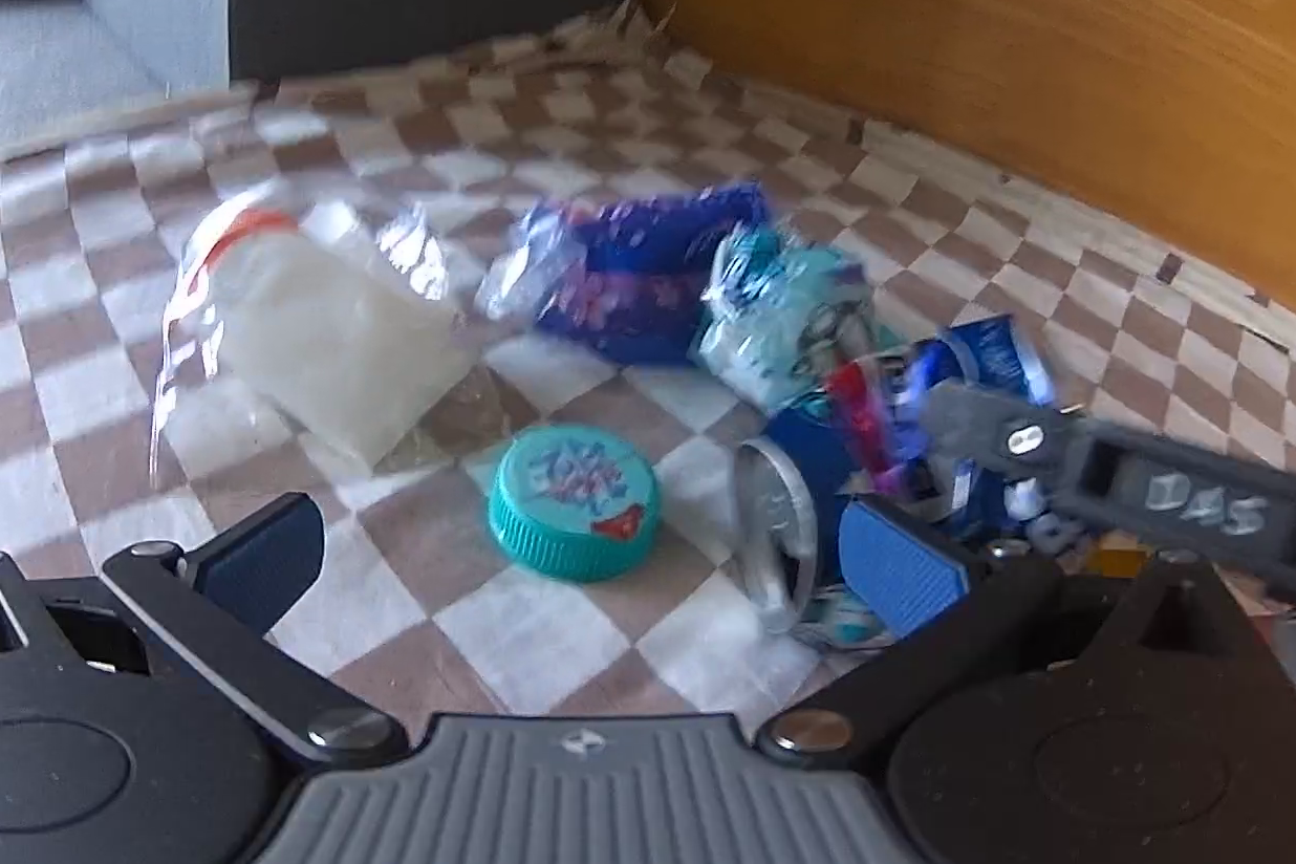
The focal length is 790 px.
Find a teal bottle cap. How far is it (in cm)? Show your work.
Position in the image: (571, 502)
Endpoints: (486, 494), (661, 512)
Apparent size = sqrt((661 - 486)^2 + (512 - 494)^2) = 176 px
True size: about 4.9 cm
Depth = focal length * true size / apparent size = 790 * 4.9 / 176 = 22.0 cm
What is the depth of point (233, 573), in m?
0.101
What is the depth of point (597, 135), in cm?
49.6
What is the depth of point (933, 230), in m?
0.435
